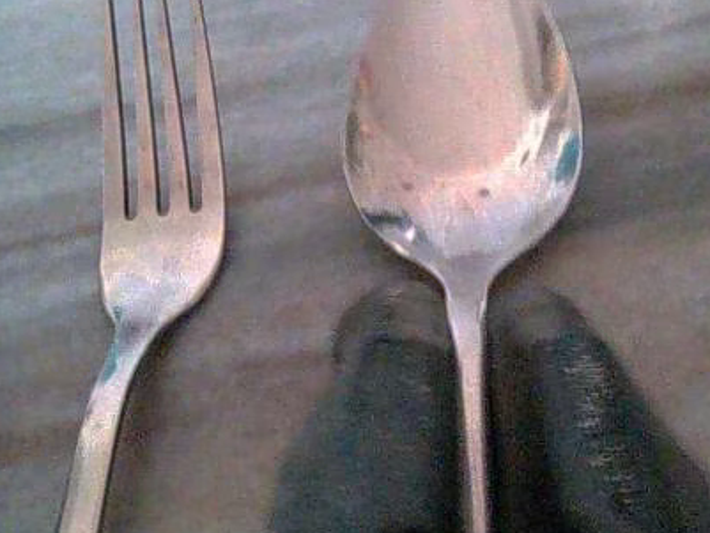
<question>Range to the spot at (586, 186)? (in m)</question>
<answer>Maybe 0.114 m.</answer>
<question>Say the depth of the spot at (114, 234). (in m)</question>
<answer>Its depth is about 0.118 m.</answer>
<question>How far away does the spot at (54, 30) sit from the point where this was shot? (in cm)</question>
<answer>The camera is 16.5 cm from the spot at (54, 30).</answer>
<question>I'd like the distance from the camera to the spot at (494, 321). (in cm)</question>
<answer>10.0 cm, roughly.</answer>
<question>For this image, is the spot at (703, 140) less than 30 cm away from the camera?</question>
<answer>yes</answer>
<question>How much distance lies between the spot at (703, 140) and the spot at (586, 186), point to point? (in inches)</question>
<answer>The distance is about 0.8 in.</answer>
